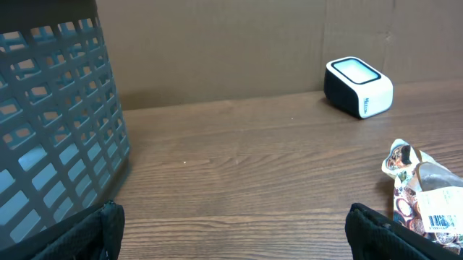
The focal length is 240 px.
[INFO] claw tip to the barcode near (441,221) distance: 24.7 cm
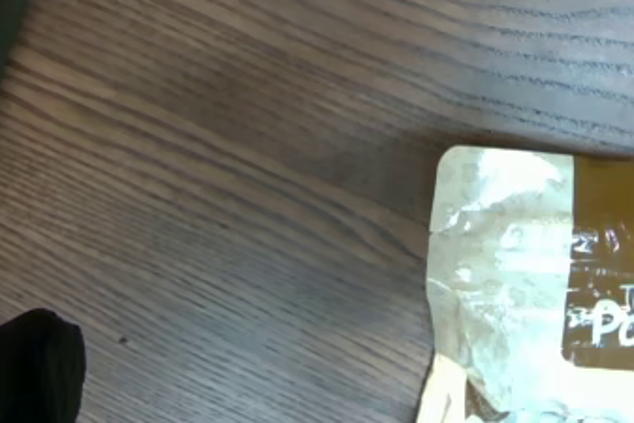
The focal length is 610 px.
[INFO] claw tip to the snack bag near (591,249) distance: 12.0 cm
